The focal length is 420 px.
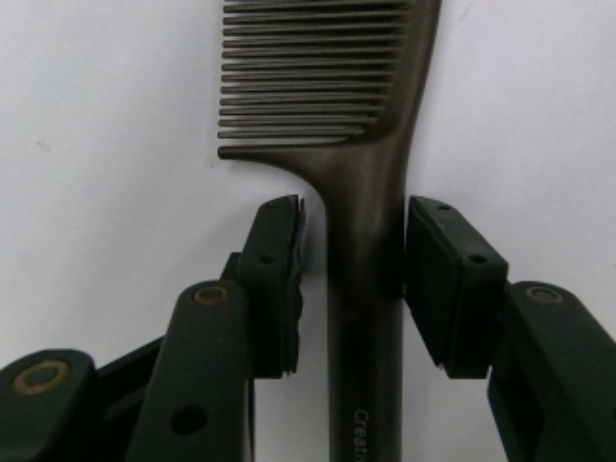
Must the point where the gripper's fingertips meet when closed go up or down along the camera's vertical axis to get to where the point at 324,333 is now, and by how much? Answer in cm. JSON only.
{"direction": "down", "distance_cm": 2.1}

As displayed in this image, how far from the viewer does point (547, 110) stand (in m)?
0.102

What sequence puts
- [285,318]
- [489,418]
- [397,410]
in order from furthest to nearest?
[489,418], [397,410], [285,318]

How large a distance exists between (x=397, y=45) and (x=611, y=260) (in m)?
0.081

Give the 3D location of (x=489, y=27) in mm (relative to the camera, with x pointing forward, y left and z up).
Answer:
(99, -44, 49)

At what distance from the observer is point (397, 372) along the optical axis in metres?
0.096

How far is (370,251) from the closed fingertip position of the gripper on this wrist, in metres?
0.022

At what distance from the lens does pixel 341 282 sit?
0.306ft

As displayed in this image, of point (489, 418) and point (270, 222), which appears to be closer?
point (270, 222)

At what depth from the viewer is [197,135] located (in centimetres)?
10.5

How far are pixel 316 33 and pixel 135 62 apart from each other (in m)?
0.046

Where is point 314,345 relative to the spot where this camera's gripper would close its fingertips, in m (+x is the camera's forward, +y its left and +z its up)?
(0.001, 0.013, -0.024)

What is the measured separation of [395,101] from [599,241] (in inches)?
2.70

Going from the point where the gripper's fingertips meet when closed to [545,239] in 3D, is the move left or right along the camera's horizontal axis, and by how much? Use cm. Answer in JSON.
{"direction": "right", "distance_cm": 4.8}

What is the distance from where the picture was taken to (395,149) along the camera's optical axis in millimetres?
90

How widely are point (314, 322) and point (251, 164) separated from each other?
0.045 m

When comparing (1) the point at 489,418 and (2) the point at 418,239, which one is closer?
(2) the point at 418,239

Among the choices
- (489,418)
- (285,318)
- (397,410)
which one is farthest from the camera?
(489,418)

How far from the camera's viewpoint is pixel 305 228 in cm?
10.2

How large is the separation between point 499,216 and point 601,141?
1.24 inches

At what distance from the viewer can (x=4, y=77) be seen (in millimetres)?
104

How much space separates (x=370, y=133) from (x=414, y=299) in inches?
1.47

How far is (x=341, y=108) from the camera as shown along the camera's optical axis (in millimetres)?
91

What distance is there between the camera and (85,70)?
10.3 centimetres

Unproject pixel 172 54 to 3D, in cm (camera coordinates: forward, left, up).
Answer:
(10.2, 3.3, 4.3)

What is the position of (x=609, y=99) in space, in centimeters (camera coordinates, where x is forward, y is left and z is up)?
(10.1, -7.5, 3.3)
